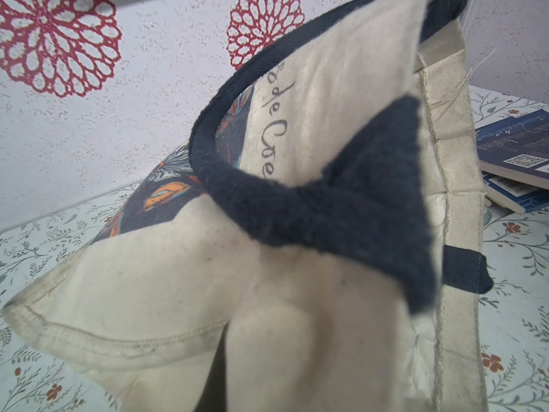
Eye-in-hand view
Pixel x=55, y=112 has a depth from the camera of 38 cm.
The camera depth at pixel x=511, y=177 is 32 cm.
Checking pixel x=88, y=112 against pixel x=6, y=291, the one with less depth is pixel x=6, y=291.
Comparing pixel x=458, y=298 with pixel x=45, y=263, the nearer to the camera is pixel x=458, y=298.
The range from the camera to pixel x=71, y=389 is 22 cm.
The distance separating pixel x=45, y=263 and pixel x=511, y=177 is roughly 68 cm.
The vector from pixel x=458, y=298 to pixel x=71, y=389 has a length of 39 cm.
